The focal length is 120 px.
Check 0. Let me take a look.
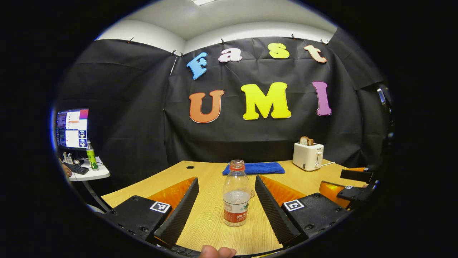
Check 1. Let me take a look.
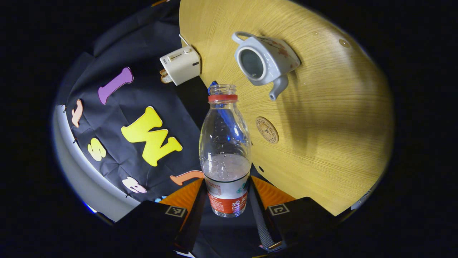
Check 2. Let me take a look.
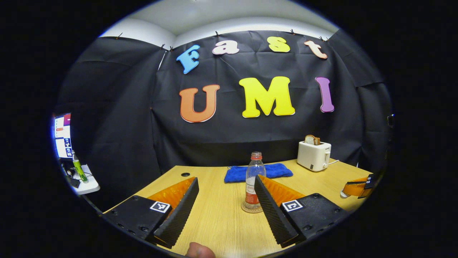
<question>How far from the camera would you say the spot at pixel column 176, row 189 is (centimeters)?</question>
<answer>10.4 centimetres.</answer>
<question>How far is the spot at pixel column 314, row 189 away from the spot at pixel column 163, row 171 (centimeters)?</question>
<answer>96.8 centimetres.</answer>
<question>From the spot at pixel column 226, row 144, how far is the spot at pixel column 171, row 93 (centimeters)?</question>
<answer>57.8 centimetres.</answer>
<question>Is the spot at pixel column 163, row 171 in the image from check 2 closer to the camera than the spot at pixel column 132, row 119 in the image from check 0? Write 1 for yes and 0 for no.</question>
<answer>0</answer>
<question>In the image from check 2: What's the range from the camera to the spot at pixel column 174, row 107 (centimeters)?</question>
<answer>72.4 centimetres.</answer>
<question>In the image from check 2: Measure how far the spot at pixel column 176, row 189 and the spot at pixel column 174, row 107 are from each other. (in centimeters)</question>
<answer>74.7 centimetres.</answer>
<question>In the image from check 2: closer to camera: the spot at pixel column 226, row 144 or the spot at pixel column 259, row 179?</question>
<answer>The spot at pixel column 259, row 179.</answer>
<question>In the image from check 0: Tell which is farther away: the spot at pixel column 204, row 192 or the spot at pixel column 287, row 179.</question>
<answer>The spot at pixel column 287, row 179.</answer>
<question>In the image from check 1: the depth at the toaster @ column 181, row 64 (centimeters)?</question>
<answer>30.7 centimetres.</answer>
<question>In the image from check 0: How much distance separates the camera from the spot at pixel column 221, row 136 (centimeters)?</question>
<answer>70.1 centimetres.</answer>
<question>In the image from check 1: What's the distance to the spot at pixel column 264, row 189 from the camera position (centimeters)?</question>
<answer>10.1 centimetres.</answer>
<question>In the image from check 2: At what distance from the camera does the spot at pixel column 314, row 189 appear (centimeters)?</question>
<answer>28.8 centimetres.</answer>
